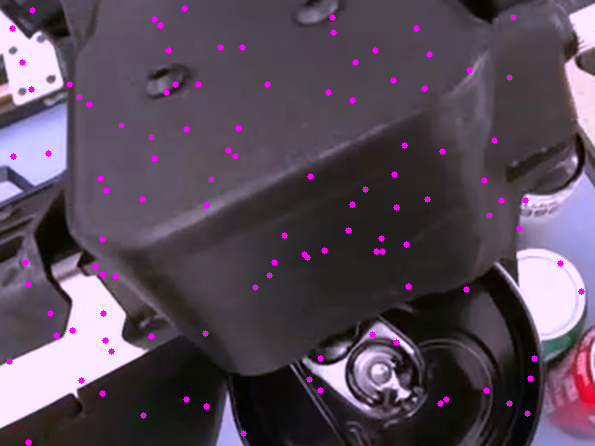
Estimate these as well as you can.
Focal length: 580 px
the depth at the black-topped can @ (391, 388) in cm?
10.0 centimeters.
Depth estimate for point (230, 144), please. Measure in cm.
6.2 centimeters.
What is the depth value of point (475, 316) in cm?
10.1 centimeters.
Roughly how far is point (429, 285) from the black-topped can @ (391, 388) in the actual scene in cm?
3.4 centimeters.
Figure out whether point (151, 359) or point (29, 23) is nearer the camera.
Point (151, 359).
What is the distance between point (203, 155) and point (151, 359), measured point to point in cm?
4.0 centimeters.
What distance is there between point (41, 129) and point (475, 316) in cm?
57.5 centimeters.
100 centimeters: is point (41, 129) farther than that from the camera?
Nope.
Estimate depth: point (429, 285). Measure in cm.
7.3 centimeters.
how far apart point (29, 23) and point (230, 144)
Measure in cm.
52.3 centimeters.
